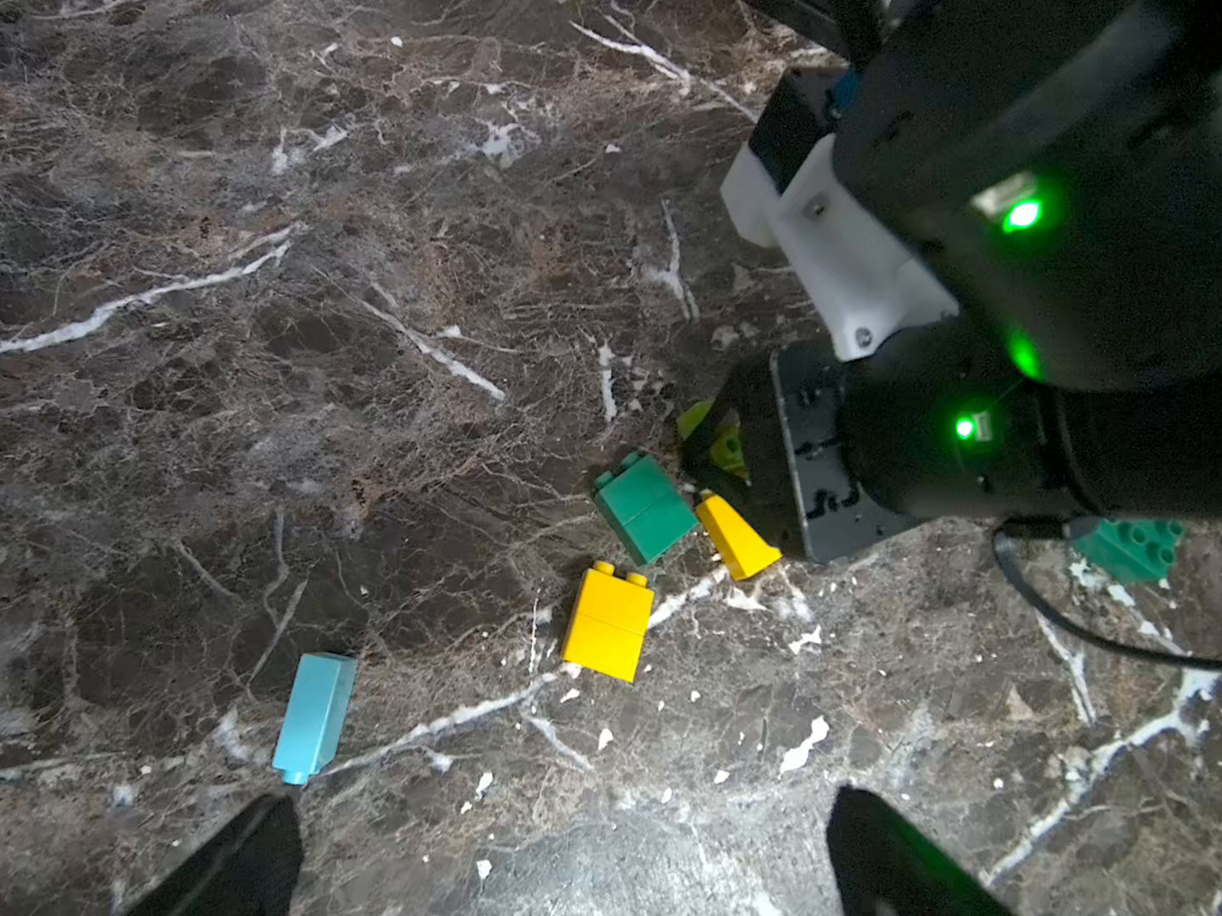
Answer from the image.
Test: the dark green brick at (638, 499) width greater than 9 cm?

no

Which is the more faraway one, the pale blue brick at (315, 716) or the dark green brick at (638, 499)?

the dark green brick

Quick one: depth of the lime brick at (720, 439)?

25.1 cm

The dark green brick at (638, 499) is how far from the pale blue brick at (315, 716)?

15.7 cm

